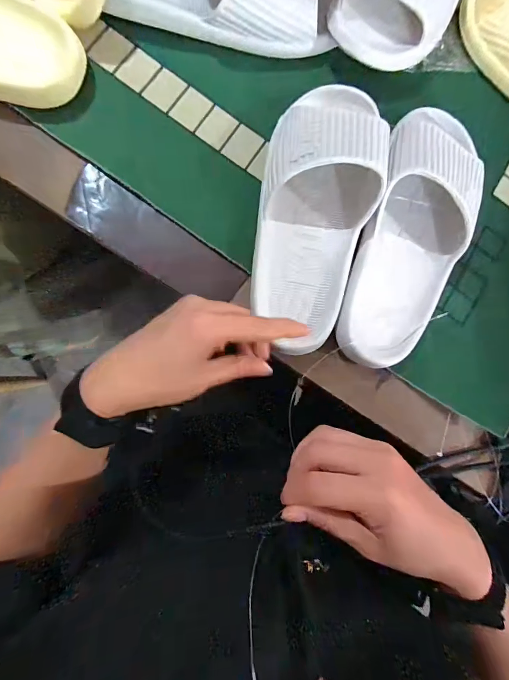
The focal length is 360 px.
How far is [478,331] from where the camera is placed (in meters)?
0.370

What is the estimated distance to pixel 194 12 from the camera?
13.54 inches

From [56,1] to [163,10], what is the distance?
9.2 cm

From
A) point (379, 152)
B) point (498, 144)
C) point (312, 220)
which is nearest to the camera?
point (379, 152)

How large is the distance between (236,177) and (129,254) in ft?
0.423

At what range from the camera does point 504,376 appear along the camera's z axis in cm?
36.1

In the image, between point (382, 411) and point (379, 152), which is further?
point (382, 411)

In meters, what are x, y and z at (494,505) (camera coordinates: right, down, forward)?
(0.249, 0.171, 0.370)

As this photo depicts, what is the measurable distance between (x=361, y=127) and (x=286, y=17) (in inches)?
5.42

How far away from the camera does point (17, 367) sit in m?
0.880

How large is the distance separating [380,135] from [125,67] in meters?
0.253

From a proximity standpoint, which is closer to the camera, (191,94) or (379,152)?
(379,152)

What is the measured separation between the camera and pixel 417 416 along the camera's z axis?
35.9cm

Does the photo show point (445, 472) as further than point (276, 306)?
Yes

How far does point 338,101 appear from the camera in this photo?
0.333 m

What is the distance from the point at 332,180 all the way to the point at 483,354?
235mm

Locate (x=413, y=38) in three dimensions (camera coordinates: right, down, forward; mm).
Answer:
(162, -305, 363)

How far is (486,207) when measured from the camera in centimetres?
39.8

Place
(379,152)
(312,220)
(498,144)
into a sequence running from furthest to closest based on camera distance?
(498,144) → (312,220) → (379,152)

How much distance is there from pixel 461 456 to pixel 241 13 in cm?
47.9

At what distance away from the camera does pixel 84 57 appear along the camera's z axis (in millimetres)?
326

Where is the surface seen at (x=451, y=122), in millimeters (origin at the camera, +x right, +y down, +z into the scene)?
(199, -219, 361)

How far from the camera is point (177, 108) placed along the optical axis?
351 mm
